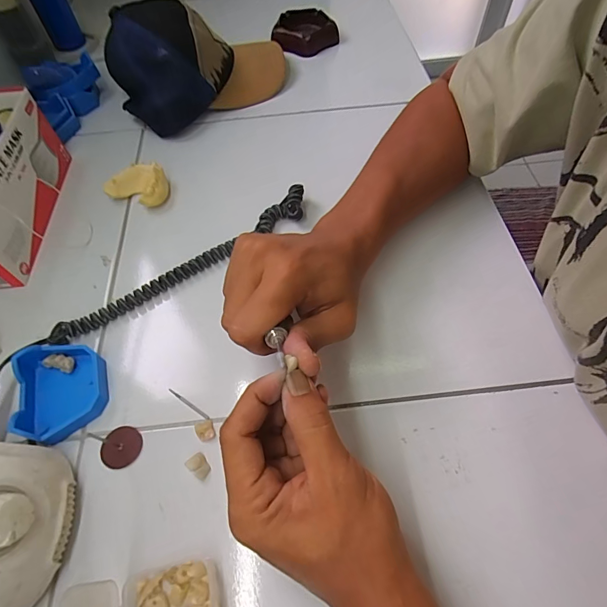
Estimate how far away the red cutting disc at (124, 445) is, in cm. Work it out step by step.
Edge pixels: (121, 426), (121, 469)
Actual size ≈ 3.3 cm
Size in the image = 469 − 426 = 43 px
Focal length ≈ 380 px
Distance = focal length × actual size ÷ size in the image = 380 × 3.3 ÷ 43 = 29.2 cm
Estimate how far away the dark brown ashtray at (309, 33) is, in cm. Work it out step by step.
Edge pixels: (270, 34), (339, 33)
Actual size ≈ 10.8 cm
Size in the image = √((339 − 270)² + (34 − 33)²) = 69 px
Distance = focal length × actual size ÷ size in the image = 380 × 10.8 ÷ 69 = 59.5 cm
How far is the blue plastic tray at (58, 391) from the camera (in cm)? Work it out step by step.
Edge pixels: (53, 345), (53, 444)
Actual size ≈ 8.0 cm
Size in the image = 444 − 345 = 99 px
Distance = focal length × actual size ÷ size in the image = 380 × 8.0 ÷ 99 = 30.7 cm
